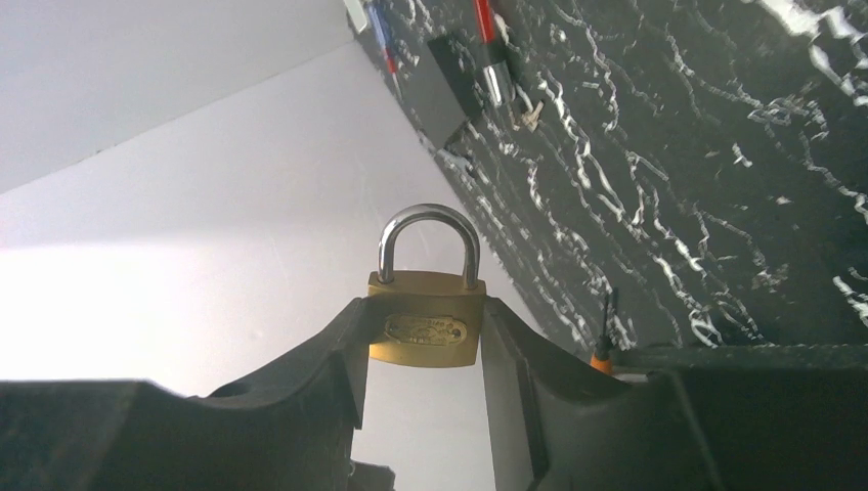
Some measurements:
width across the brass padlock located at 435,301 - 37 mm
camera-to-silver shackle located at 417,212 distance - 127 mm
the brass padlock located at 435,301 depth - 136 mm
